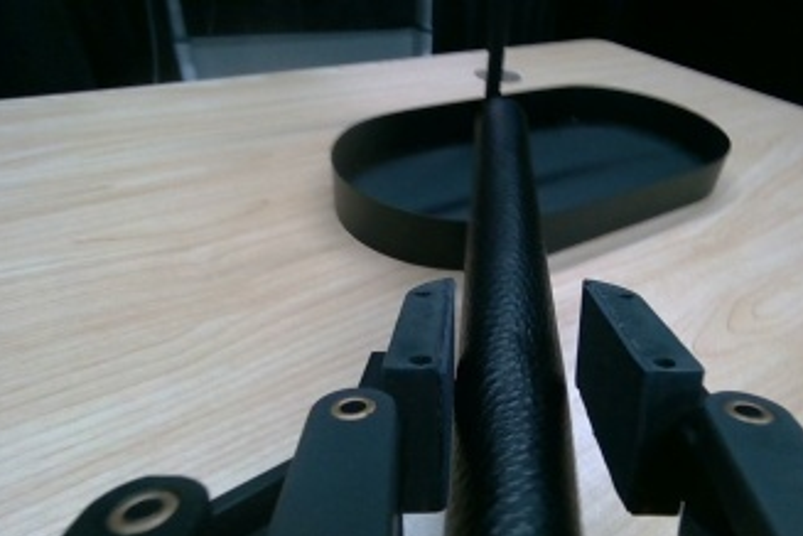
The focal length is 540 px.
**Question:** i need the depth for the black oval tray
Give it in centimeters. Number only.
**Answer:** 41.2

